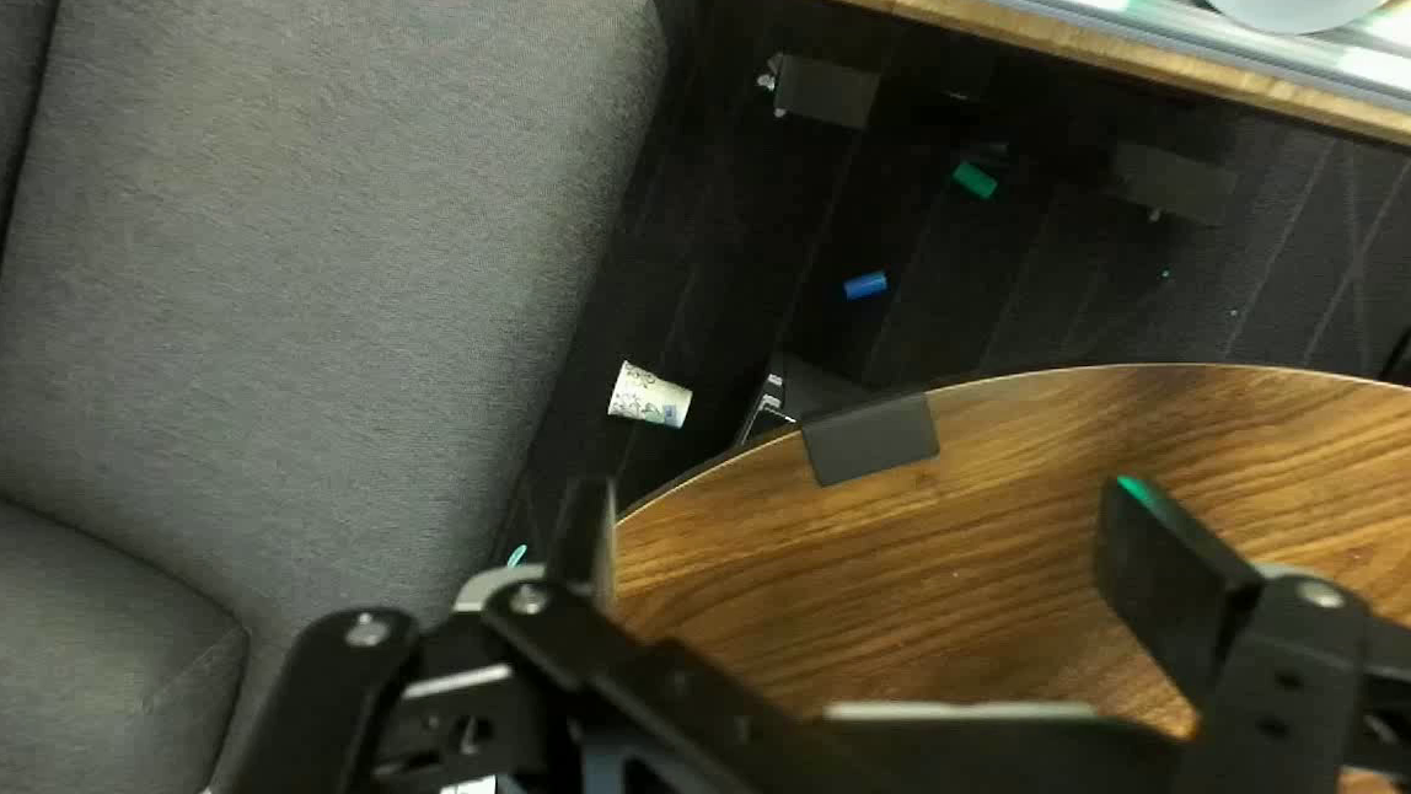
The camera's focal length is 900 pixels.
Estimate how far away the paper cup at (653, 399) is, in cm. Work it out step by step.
Real span ≈ 9.8 cm
Endpoints: (615, 387), (686, 410)
Apparent span = √((686 − 615)² + (410 − 387)²) = 75 px
Distance = focal length × real span ÷ apparent span = 900 × 9.8 ÷ 75 = 117.6 cm
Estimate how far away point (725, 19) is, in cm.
107.1
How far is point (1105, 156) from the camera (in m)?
1.039
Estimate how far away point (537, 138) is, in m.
0.719
